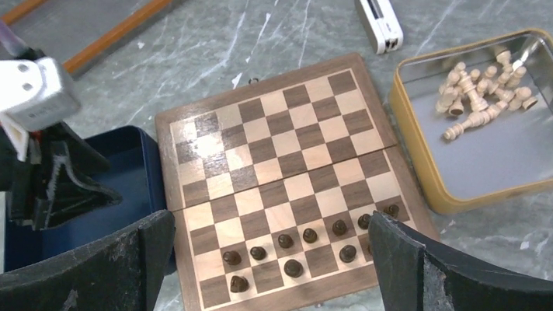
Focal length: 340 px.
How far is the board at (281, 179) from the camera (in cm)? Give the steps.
Physical size ≈ 28.7 cm
Endpoints: (253, 83), (319, 303)
Apparent size = √((319 - 253)² + (303 - 83)²) = 230 px
Distance from the camera = focal length × physical size / apparent size = 340 × 28.7 / 230 = 42.4 cm
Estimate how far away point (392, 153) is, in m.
0.40
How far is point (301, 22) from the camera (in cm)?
50.7
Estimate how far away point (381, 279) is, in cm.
13.1
